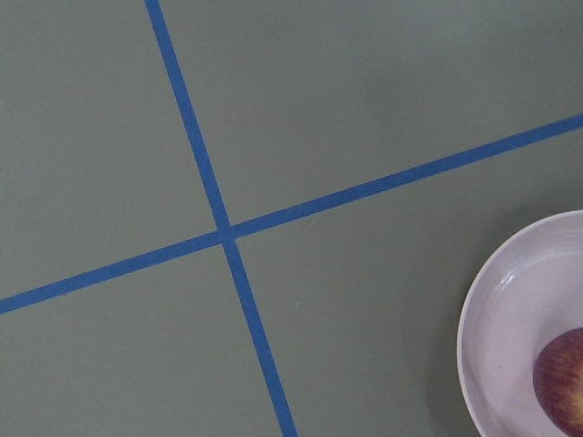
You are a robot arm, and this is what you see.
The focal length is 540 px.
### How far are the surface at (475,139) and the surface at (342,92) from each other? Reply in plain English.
About 10.6 centimetres apart.

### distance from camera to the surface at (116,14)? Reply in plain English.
About 41.2 centimetres from the camera.

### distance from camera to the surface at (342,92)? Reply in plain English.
Approximately 41.5 centimetres.

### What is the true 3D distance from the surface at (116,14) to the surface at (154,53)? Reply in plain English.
Close to 4.3 centimetres.

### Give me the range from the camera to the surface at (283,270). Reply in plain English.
Its depth is about 39.4 centimetres.

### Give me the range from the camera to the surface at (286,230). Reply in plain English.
Approximately 39.8 centimetres.

